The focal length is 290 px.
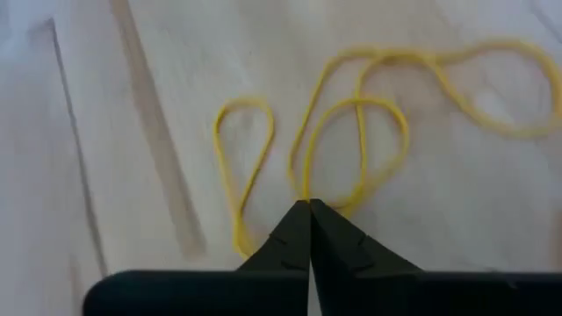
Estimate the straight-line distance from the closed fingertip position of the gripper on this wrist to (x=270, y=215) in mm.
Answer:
15

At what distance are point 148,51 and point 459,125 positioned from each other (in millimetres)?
143

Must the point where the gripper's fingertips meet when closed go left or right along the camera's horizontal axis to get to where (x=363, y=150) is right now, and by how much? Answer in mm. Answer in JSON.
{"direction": "right", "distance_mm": 21}

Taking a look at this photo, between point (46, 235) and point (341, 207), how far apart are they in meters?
0.126

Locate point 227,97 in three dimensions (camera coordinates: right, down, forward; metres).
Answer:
(-0.025, -0.028, 0.127)

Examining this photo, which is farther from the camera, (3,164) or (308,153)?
(3,164)

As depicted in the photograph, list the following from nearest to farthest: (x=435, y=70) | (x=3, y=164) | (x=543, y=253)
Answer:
(x=543, y=253) → (x=435, y=70) → (x=3, y=164)

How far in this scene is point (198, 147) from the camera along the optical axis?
4.83 inches

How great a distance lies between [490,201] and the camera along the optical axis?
9.7 cm

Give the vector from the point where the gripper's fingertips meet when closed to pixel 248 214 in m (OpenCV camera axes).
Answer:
(-0.024, 0.002, 0.002)

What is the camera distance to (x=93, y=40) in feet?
0.483

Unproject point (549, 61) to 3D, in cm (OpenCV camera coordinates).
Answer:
(10.0, -3.8, 10.6)

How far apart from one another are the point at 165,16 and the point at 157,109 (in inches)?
2.07

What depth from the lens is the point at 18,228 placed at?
12.5 cm

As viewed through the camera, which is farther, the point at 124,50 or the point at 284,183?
the point at 124,50

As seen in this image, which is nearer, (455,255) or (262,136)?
(455,255)

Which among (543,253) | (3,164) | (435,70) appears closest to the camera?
(543,253)

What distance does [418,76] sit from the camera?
0.113m

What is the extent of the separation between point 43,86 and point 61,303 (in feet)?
0.347

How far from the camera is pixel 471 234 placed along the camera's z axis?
0.314ft

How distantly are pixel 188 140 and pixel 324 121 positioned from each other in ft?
0.194

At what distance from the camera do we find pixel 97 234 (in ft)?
0.390

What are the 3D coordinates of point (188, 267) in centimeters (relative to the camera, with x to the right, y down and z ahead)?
(-3.7, 4.1, 11.0)

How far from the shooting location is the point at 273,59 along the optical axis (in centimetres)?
12.9

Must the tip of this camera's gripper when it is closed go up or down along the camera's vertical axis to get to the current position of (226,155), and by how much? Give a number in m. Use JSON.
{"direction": "up", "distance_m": 0.021}

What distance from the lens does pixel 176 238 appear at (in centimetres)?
11.4
